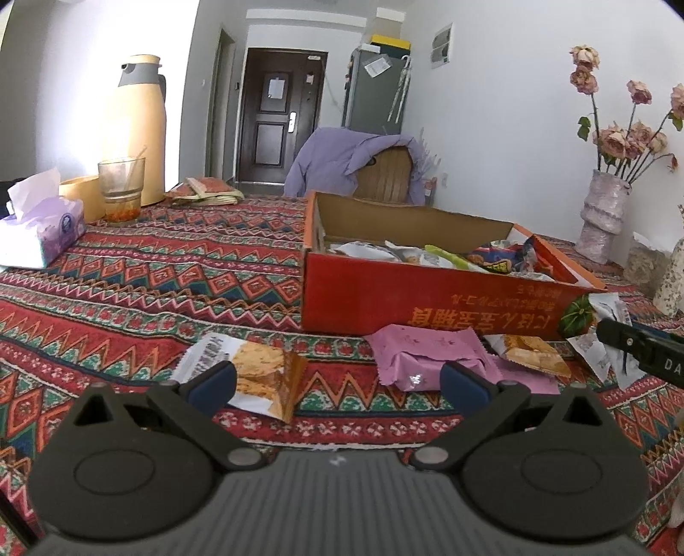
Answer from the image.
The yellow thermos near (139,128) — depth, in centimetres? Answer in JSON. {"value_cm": 45.6}
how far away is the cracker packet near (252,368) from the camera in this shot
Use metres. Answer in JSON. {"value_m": 0.189}
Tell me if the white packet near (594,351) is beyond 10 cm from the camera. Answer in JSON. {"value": true}
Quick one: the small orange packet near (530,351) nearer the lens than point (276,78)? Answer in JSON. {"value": true}
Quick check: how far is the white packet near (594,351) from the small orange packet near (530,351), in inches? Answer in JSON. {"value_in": 4.3}
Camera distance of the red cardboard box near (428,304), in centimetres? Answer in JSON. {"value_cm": 24.7}
